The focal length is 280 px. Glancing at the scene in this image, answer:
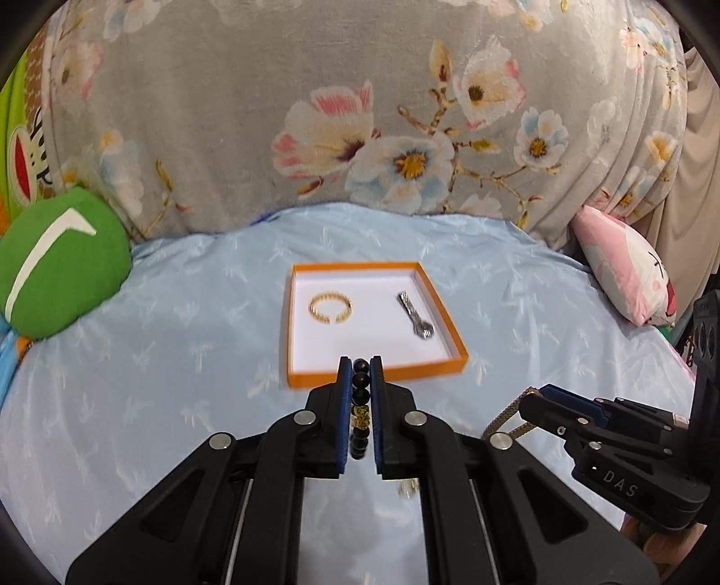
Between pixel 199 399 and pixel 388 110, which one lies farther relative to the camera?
pixel 388 110

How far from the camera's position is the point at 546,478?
0.135 feet

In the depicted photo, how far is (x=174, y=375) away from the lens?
0.269m

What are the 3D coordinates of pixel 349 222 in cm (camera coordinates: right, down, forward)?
(-2.0, -13.1, 51.4)

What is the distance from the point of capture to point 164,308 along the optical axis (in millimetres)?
348

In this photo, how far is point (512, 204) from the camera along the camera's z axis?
584 millimetres

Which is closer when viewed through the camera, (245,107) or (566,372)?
(566,372)

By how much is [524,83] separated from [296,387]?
25.77 inches

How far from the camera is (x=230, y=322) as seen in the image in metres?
0.350

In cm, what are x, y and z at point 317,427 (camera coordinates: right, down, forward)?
(-1.2, 3.7, 6.9)

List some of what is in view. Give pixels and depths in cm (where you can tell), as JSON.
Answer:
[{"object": "pink pillow", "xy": [626, 275]}, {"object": "gold cuff bracelet", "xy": [330, 307]}, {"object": "orange tray", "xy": [411, 369], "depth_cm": 29.1}, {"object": "green cushion", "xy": [54, 270]}, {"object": "silver watch", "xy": [414, 320], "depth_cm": 38.2}, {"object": "black bead bracelet", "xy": [360, 396]}]

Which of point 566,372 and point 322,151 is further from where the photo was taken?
point 322,151

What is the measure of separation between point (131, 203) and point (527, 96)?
32.67 inches

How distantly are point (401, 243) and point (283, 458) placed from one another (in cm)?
46.7

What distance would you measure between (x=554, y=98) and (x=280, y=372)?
28.65 inches

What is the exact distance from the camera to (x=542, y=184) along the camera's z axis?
53.3cm

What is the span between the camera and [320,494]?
193 mm

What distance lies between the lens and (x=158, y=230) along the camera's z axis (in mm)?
462
